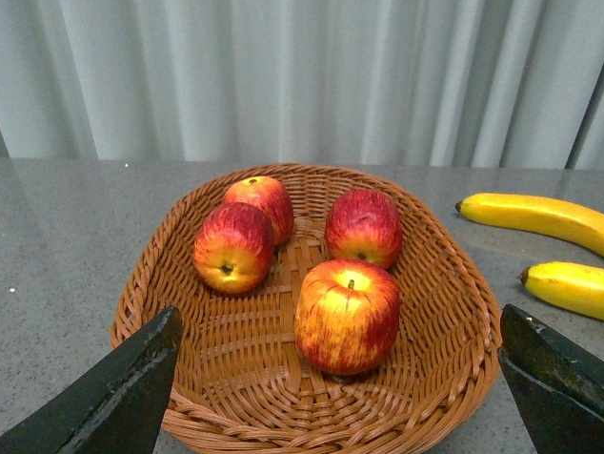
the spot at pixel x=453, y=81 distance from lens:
591 mm
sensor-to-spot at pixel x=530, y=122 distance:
634 mm
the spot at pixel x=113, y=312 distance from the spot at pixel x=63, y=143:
489 mm
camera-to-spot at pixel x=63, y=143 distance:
669 mm
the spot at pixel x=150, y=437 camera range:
82 mm
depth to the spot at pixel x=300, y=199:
443 mm
